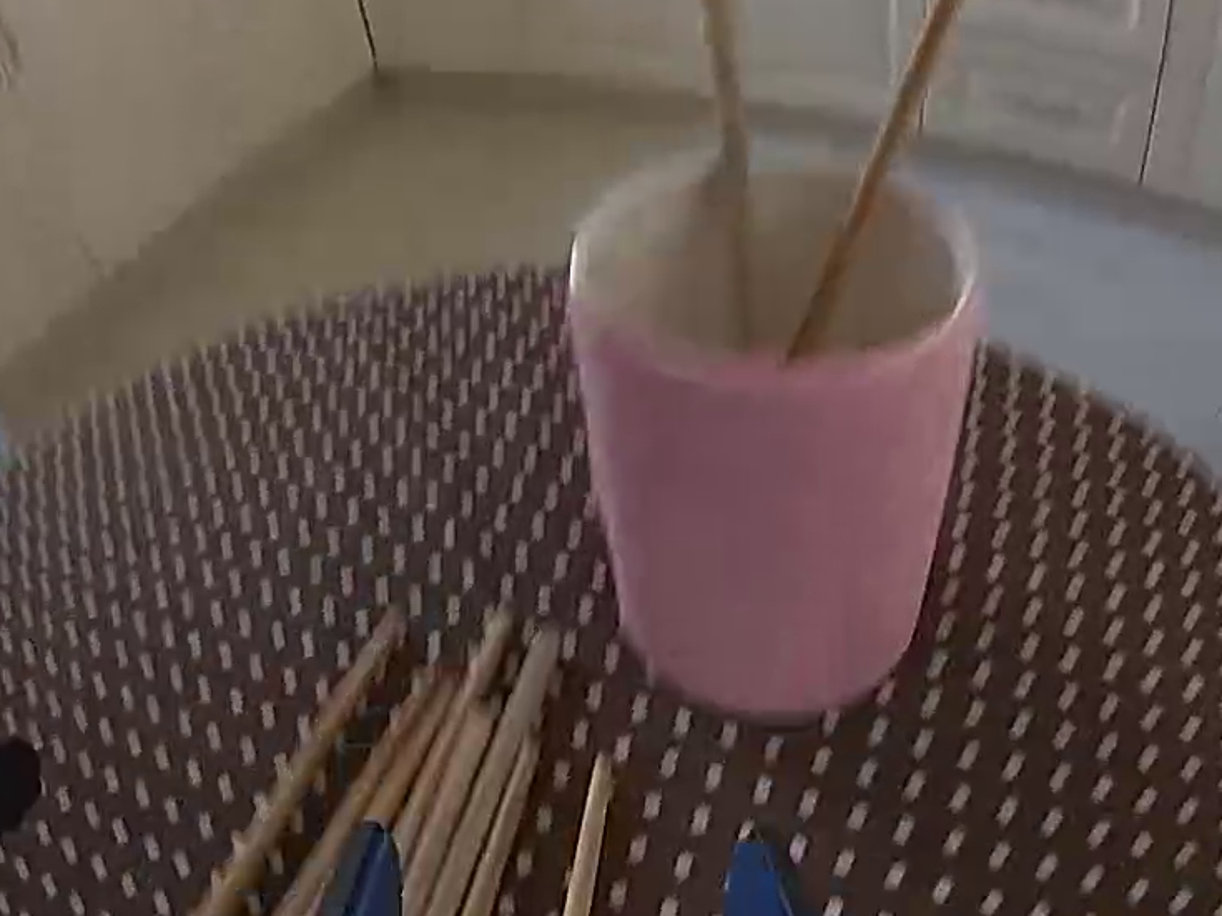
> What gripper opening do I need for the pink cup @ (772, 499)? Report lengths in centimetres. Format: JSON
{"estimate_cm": 7.2}
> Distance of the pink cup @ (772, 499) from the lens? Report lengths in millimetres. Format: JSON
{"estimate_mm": 185}
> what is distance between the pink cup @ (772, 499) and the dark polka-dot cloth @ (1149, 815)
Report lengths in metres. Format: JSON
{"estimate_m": 0.124}
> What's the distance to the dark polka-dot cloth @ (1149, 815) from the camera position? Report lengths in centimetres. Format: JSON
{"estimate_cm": 20.9}
